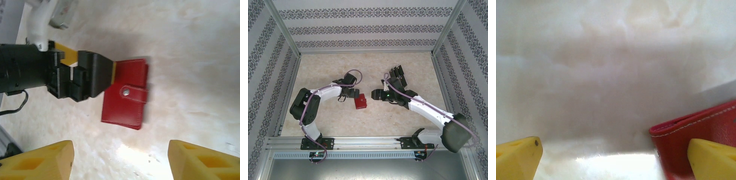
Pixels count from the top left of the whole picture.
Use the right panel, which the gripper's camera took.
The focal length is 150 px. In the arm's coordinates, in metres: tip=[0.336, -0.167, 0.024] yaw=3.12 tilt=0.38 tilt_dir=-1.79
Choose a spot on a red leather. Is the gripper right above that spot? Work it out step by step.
Red leather: pixel (675, 150)
Spot straight below the gripper: (613, 138)
Offset right in the picture ≈ 0.041 m
Offset up in the picture ≈ -0.005 m
Picture right, in the arm's axes = (cos(yaw), sin(yaw)) = (cos(3.12), sin(3.12)) = (-1.000, 0.022)
Picture up, in the arm's axes = (-sin(yaw), cos(yaw)) = (-0.022, -1.000)
Move = offset right * picture right + offset up * picture up = 0.041 * (-1.000, 0.022) + (-0.005) * (-0.022, -1.000) = (-0.041, 0.006) m
Target = tip + move = (0.336, -0.167) + (-0.041, 0.006) = (0.295, -0.161) m
Distance to move = sqrt((-0.041)^2 + 0.006^2) = 0.041 m
Lined up (within 0.02 m)? 0.041 >= 0.02, so no
